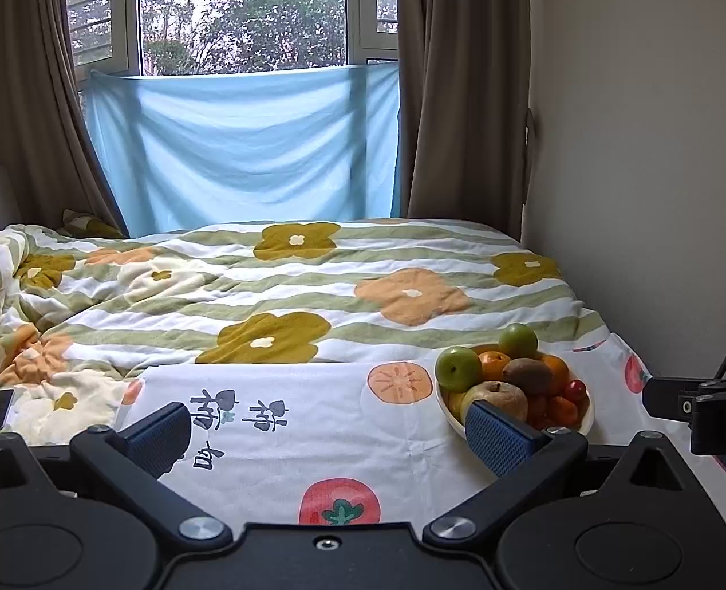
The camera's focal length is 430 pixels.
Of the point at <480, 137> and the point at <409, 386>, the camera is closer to the point at <409, 386>.
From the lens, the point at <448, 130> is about 152cm away.
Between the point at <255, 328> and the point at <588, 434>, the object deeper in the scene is the point at <255, 328>.
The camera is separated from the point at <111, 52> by 131cm.
